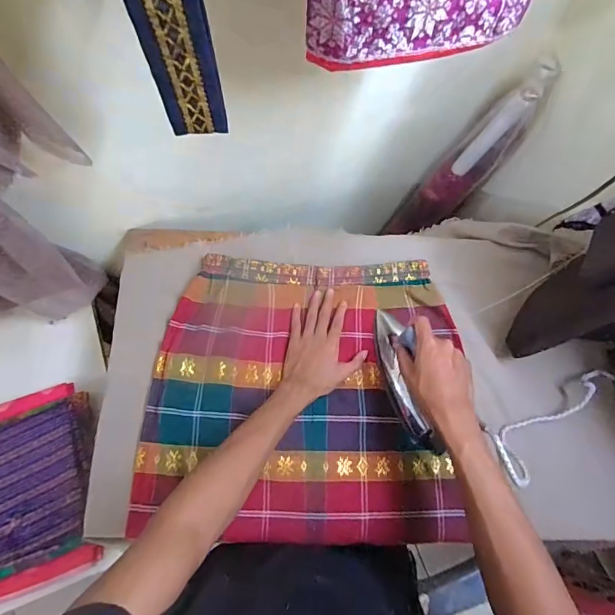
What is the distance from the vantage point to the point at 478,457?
1.475ft

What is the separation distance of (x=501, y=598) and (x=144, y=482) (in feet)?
1.469

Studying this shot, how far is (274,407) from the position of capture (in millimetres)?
527

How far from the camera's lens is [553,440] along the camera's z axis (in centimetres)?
71.3

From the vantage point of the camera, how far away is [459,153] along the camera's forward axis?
0.798m

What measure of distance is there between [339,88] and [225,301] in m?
0.392

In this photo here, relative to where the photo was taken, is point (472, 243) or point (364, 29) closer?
point (364, 29)

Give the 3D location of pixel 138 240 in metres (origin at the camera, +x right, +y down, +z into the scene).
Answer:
(-0.288, -0.115, 0.689)

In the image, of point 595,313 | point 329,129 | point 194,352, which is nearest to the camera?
point 595,313

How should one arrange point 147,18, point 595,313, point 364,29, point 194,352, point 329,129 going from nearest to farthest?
point 147,18 < point 364,29 < point 595,313 < point 194,352 < point 329,129

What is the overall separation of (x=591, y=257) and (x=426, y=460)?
0.347 m

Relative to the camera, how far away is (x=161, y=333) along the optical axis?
2.133 feet

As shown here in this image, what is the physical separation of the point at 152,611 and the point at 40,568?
0.464 m

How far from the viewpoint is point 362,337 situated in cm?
64.3

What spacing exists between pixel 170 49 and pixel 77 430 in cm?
61.1

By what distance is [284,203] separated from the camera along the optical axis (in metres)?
0.765

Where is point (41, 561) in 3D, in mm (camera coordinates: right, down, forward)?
(-408, 390, 619)

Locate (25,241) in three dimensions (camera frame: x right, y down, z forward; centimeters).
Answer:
(-38.8, -9.1, 55.6)

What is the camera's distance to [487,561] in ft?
1.338

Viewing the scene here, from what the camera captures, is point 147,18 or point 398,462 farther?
point 398,462

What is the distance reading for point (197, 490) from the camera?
0.409 meters

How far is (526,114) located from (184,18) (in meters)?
0.617
